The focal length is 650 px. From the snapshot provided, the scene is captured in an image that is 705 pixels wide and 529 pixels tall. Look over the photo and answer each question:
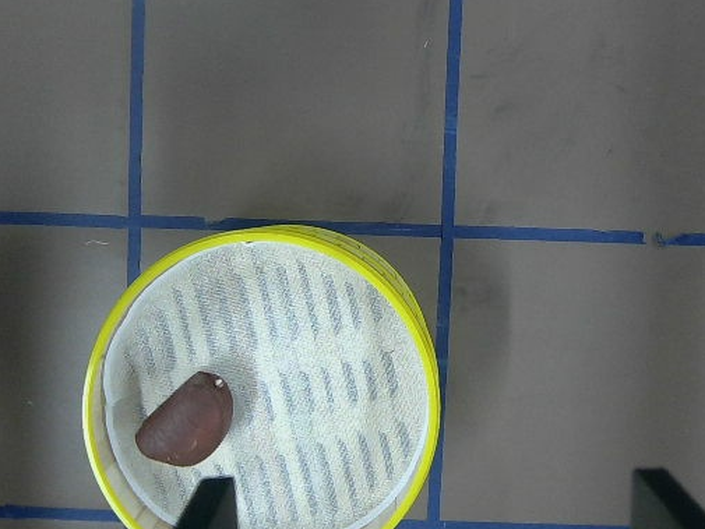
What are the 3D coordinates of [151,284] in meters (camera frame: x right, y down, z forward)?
(-0.121, 0.012, 0.396)

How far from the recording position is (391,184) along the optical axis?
1.642 ft

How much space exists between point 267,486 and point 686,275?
35.3 cm

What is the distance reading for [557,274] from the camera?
1.643ft

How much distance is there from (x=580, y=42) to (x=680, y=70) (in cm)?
8.1

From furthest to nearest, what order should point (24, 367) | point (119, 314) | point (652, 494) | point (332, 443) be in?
point (24, 367), point (332, 443), point (119, 314), point (652, 494)

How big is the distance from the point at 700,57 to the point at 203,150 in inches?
15.38

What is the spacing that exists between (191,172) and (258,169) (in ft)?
0.17

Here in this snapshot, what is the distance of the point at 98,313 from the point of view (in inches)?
20.59

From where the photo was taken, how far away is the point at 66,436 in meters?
0.53

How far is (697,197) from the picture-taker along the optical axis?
19.26 inches

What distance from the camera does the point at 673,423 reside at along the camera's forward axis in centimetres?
50.8

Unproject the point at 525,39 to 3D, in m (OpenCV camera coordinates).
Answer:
(0.133, -0.173, 0.484)

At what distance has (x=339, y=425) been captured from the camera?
1.420ft

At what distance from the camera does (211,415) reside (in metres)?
0.41

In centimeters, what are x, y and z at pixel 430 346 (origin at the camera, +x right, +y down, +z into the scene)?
(4.9, 5.2, 40.6)

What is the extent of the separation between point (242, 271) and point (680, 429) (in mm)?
368

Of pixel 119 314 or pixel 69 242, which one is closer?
pixel 119 314

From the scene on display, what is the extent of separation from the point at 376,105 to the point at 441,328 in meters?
0.18

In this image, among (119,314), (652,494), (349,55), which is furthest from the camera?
(349,55)

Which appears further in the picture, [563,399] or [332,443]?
[563,399]

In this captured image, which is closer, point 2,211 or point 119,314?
point 119,314

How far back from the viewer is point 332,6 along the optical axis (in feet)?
1.60
